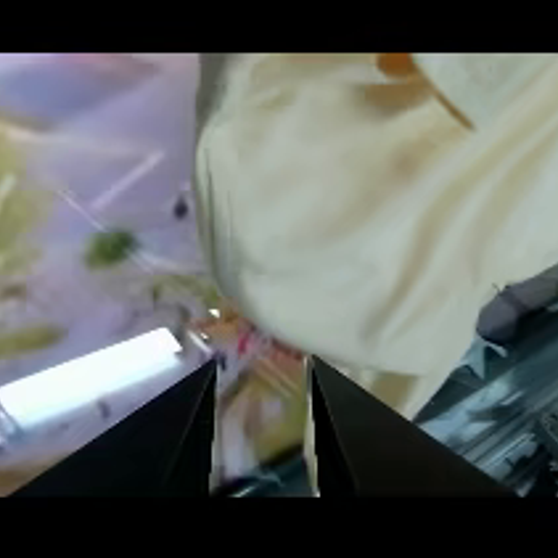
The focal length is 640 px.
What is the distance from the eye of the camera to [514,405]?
603 millimetres

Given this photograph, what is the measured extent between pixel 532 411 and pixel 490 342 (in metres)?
0.134

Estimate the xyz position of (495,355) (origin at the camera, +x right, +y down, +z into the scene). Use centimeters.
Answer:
(18.5, 6.5, 54.6)

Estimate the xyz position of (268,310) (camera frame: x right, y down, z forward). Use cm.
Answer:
(-0.5, 1.5, 29.0)

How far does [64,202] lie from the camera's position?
0.269m

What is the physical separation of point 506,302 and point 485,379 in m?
0.067

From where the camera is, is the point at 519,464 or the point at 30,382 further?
the point at 519,464

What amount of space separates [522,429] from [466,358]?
0.148 meters

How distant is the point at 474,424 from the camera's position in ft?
1.837

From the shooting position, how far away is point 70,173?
264 mm

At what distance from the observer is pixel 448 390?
511 millimetres

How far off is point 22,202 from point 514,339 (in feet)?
1.454

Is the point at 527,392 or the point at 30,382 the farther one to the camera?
the point at 527,392

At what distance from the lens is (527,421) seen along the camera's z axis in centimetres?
62.5

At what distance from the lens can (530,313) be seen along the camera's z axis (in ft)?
1.866

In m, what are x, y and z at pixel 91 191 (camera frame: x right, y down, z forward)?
(-0.082, -0.038, 0.274)

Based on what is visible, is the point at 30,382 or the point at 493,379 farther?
the point at 493,379

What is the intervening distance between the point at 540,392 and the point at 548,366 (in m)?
0.034

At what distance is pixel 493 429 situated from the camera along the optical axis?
59.5 centimetres

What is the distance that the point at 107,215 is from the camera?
286 millimetres

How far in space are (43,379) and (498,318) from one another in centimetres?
36.7
